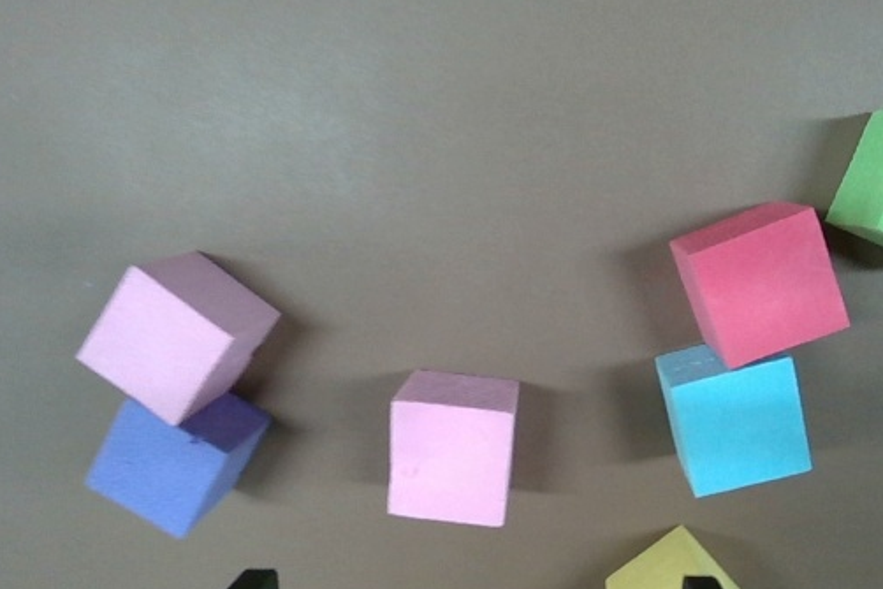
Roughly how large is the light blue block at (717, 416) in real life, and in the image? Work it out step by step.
Physical size ~ 6.2 cm
Opposite edges: (672, 427), (799, 398)
Size in the image = sqrt((799 - 672)**2 + (427 - 398)**2) = 130 px
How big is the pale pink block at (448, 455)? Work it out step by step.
Physical size ~ 7.9 cm
Opposite edges: (442, 519), (457, 374)
Size in the image = sqrt((457 - 442)**2 + (519 - 374)**2) = 146 px
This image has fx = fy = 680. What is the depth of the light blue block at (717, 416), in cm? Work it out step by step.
Depth = focal length * physical size / size in the image = 680 * 6.2 / 130 = 32.4 cm
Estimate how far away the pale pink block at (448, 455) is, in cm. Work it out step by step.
Depth = focal length * physical size / size in the image = 680 * 7.9 / 146 = 36.8 cm
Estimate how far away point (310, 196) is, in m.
0.375
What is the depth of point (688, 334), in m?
0.383
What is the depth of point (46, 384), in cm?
41.1
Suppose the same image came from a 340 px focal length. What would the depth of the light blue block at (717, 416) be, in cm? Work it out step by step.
Depth = focal length * physical size / size in the image = 340 * 6.2 / 130 = 16.2 cm
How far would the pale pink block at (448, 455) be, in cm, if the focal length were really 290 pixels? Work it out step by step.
Depth = focal length * physical size / size in the image = 290 * 7.9 / 146 = 15.7 cm
